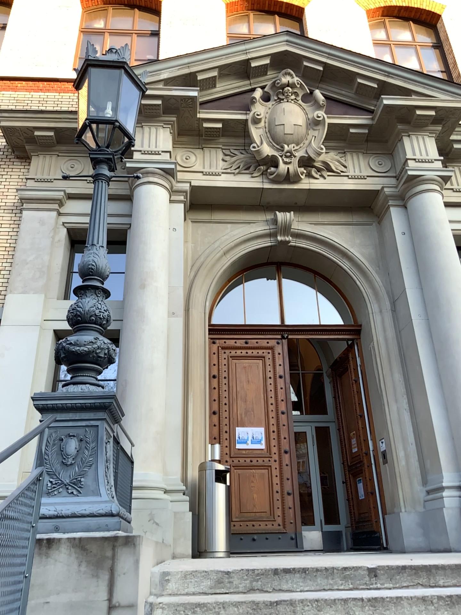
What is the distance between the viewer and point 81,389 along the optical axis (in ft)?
9.86

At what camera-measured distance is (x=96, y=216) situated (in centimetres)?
371

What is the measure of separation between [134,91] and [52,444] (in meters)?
3.25

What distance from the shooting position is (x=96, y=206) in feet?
12.2

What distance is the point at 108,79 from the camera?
4.20 m

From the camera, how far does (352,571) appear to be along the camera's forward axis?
3.02 metres

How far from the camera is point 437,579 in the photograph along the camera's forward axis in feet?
9.85

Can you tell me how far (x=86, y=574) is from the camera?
238cm

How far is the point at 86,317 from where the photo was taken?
3324 millimetres

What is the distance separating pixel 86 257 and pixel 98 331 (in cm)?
56

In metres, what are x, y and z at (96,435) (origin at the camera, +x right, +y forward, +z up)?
(-0.77, 2.93, -0.77)

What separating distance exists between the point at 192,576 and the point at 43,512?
3.57 feet

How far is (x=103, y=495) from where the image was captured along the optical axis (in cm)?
276

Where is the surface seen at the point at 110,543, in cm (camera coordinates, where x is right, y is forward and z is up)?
(-58, 246, -117)

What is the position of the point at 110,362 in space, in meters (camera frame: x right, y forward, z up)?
(-0.76, 3.26, -0.39)
